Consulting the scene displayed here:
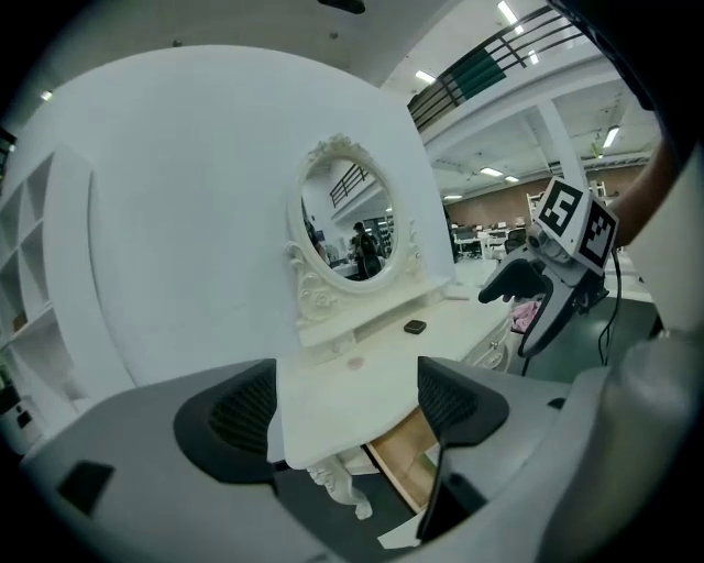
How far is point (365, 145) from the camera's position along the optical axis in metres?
0.746

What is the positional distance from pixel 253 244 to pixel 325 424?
0.656m

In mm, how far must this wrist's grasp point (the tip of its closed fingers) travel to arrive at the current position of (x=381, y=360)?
469

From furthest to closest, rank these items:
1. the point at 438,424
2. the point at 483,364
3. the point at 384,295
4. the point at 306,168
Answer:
the point at 384,295, the point at 306,168, the point at 483,364, the point at 438,424

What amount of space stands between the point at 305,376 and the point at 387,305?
438 millimetres

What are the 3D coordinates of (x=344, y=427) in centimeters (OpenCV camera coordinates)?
(-1.4, 33.8, 30.9)

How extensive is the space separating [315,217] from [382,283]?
43.8 centimetres

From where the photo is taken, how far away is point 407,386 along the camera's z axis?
0.381 metres

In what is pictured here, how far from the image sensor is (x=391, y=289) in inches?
32.51

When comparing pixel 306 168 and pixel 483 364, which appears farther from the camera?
pixel 306 168

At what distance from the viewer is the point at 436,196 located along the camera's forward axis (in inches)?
38.42

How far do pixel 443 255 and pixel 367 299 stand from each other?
63.6 cm

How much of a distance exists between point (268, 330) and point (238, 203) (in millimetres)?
542

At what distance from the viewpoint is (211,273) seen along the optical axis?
1.805ft

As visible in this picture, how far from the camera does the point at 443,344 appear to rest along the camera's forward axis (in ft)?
1.610

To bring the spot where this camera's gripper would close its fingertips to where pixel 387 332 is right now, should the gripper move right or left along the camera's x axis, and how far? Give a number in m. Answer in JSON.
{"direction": "right", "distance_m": 0.147}

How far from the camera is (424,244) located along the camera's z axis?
923 millimetres

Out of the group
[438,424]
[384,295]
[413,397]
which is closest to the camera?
[438,424]

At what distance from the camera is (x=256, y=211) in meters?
0.594

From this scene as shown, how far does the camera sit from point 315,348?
1.845 ft

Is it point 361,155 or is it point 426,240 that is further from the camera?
point 426,240

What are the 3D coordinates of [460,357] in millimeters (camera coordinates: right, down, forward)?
(323, 229, 413)

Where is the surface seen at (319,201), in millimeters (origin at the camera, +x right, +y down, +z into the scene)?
(-140, -355, 698)

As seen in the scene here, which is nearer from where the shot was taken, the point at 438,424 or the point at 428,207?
the point at 438,424

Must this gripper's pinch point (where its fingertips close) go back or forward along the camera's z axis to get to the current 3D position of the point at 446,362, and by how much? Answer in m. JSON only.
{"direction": "back", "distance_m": 0.039}

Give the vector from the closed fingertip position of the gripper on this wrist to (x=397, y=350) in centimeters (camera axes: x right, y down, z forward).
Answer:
(15.5, 19.0, 43.3)

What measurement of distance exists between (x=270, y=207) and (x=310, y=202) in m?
0.172
